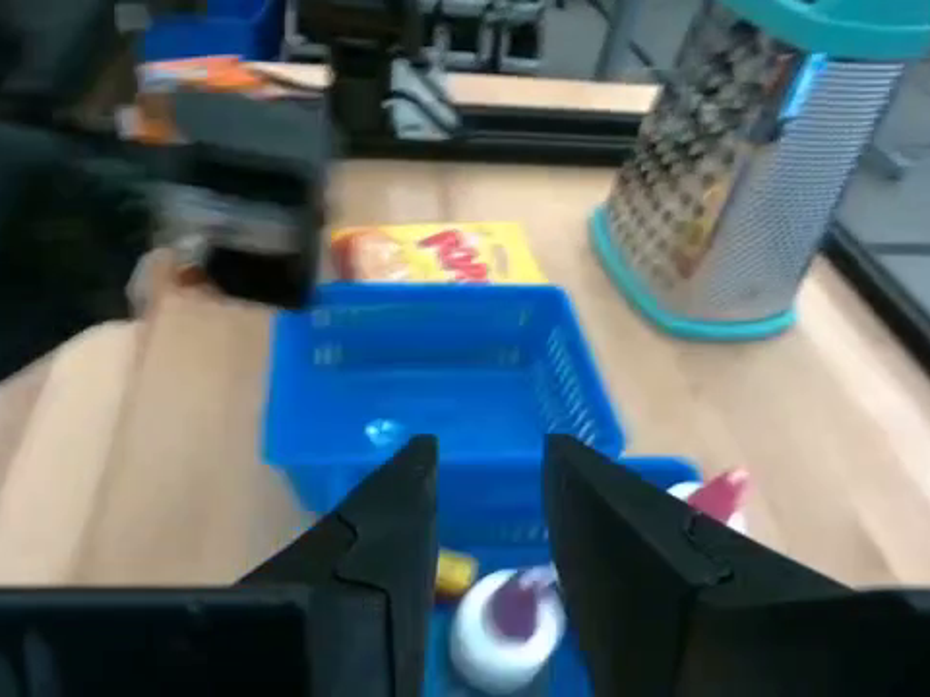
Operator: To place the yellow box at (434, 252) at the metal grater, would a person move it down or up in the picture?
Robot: Up.
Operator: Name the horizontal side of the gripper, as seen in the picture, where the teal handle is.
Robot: Right.
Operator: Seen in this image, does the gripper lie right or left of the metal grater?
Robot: Left.
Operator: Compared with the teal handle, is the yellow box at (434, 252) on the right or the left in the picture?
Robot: Left.
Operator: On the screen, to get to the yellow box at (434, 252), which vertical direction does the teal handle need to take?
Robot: Down.
